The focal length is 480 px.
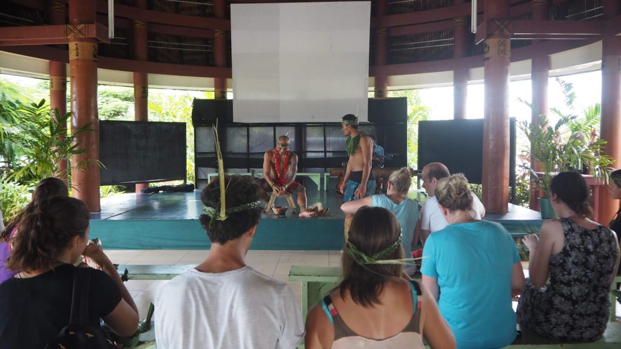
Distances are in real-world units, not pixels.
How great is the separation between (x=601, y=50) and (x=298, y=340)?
27.0ft

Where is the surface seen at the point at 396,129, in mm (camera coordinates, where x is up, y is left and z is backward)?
(940, -1797, -10078)

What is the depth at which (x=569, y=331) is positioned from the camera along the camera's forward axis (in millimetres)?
2225

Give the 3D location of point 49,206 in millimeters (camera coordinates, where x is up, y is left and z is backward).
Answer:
(-107, 866, -1596)

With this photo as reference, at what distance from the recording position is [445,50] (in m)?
9.99

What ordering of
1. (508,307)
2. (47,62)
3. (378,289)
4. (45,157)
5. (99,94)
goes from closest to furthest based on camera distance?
1. (378,289)
2. (508,307)
3. (45,157)
4. (47,62)
5. (99,94)

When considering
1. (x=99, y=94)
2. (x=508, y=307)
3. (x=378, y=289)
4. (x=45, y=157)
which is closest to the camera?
(x=378, y=289)

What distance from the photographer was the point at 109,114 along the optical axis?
17234 mm

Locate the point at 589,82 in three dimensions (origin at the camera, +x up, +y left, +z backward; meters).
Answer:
(2.83, -8.54, -14.76)

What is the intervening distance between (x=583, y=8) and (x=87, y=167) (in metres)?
8.07

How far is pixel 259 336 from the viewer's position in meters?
1.32

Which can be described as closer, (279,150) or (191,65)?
(279,150)

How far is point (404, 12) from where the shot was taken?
10.1 meters

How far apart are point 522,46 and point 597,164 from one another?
3567 millimetres

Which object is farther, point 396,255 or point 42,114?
point 42,114

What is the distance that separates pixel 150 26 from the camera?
9719 millimetres

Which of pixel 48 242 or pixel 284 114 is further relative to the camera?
pixel 284 114

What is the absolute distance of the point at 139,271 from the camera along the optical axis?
9.33ft

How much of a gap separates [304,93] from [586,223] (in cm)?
772

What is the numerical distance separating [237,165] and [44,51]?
161 inches

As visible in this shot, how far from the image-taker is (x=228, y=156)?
1040cm

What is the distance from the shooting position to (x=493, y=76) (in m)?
6.32

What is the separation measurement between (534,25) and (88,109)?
19.9 feet
